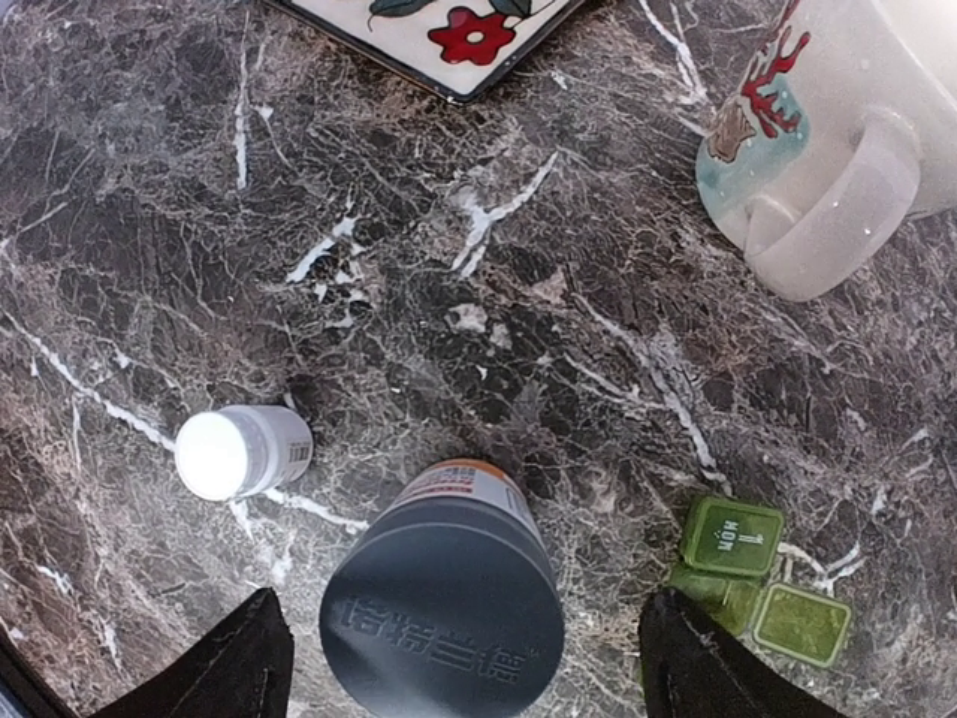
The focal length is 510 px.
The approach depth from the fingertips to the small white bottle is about 0.058 m.
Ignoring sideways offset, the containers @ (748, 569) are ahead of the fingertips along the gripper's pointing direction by 0.056 m.
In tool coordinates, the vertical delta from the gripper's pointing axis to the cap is 0.004 m up.
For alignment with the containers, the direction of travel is right.
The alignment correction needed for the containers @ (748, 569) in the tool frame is 0.112 m right and 0.060 m down.
